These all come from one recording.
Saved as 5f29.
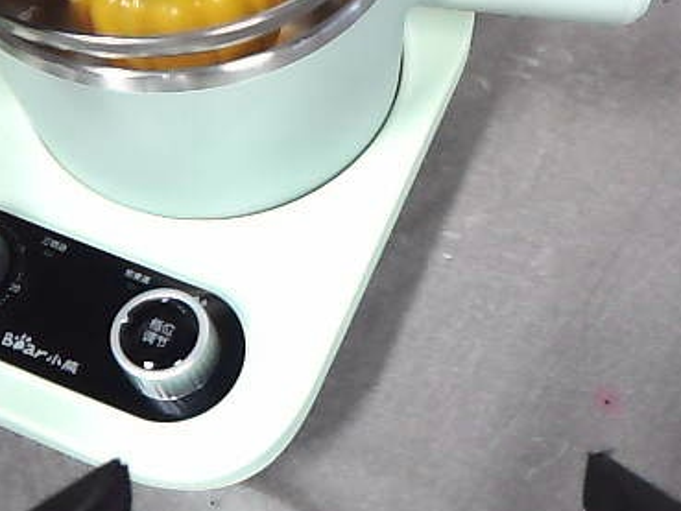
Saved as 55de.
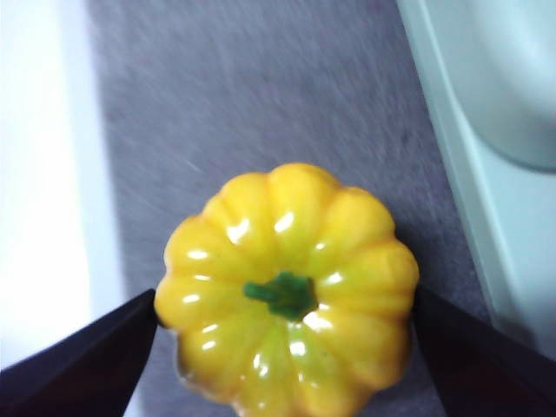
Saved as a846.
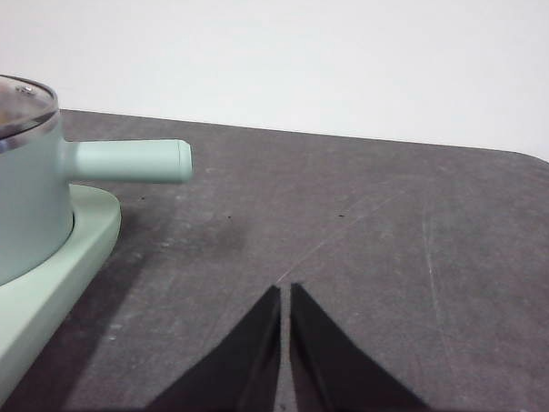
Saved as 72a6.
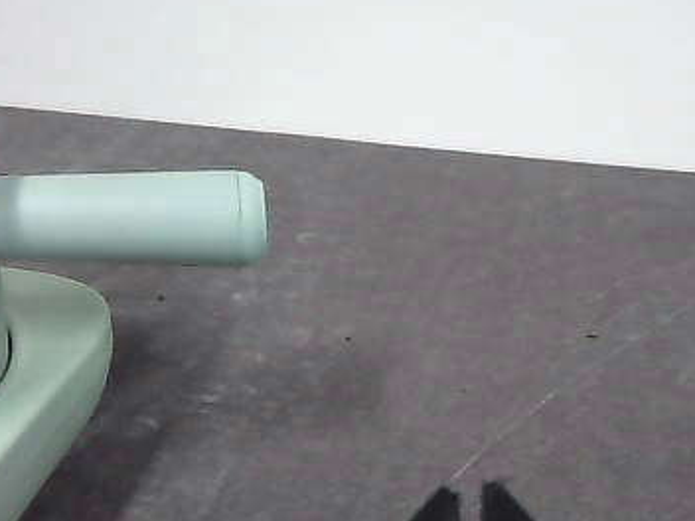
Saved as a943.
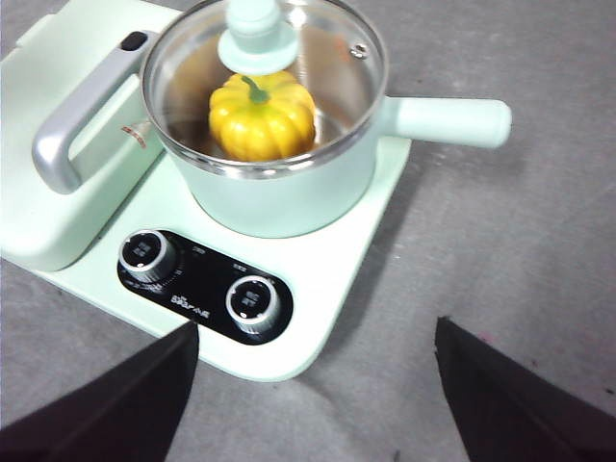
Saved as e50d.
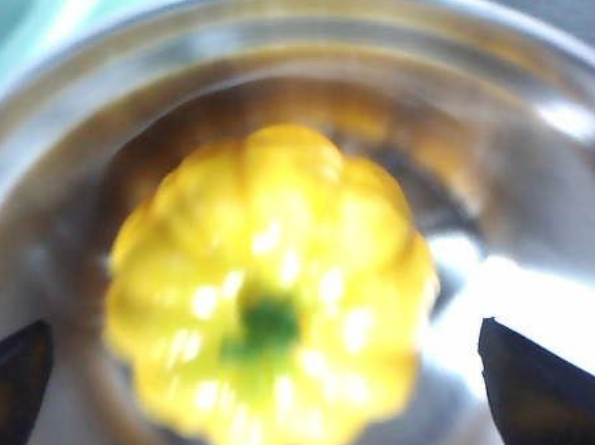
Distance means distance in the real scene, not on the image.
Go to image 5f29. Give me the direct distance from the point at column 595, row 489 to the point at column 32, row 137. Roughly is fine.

28 cm.

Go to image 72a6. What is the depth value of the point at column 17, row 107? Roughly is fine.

78 cm.

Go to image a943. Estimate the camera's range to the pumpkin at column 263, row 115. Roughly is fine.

31 cm.

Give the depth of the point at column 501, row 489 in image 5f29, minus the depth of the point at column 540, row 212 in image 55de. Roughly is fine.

21 cm.

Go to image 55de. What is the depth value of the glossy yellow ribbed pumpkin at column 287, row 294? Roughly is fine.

10 cm.

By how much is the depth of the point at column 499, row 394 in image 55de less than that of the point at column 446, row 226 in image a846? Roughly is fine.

39 cm.

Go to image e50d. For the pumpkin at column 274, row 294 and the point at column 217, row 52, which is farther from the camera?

The pumpkin at column 274, row 294.

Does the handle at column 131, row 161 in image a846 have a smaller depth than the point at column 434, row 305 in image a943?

Yep.

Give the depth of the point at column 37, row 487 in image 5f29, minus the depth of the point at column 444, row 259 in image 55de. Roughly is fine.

16 cm.

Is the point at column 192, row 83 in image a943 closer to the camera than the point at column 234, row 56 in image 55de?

Nope.

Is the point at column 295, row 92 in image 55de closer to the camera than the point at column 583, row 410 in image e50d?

Nope.

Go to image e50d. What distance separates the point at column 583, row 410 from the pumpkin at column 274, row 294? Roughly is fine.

6 cm.

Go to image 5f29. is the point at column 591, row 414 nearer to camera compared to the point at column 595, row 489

Nope.

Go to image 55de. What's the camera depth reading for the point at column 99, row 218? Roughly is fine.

19 cm.

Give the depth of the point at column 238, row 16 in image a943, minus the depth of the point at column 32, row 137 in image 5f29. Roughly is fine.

-10 cm.

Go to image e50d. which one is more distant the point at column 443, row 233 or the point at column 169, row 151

The point at column 443, row 233.

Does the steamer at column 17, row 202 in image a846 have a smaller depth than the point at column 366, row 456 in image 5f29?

Yep.

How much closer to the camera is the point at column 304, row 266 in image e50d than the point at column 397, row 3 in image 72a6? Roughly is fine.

57 cm.

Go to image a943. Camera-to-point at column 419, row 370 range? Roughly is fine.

33 cm.

